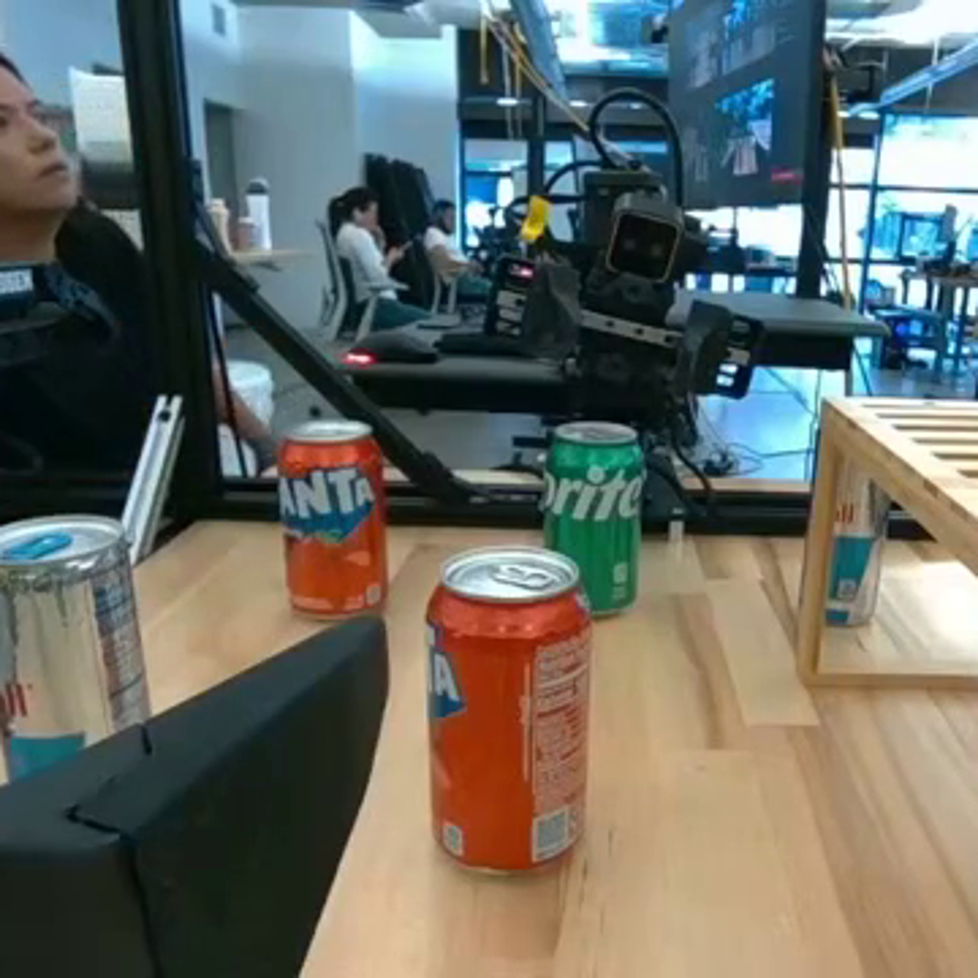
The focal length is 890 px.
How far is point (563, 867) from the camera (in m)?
0.36
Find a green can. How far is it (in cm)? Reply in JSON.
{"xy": [593, 498], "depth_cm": 56.3}
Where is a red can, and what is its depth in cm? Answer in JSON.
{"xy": [506, 609], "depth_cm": 32.2}
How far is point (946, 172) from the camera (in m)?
5.04
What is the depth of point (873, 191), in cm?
496.4
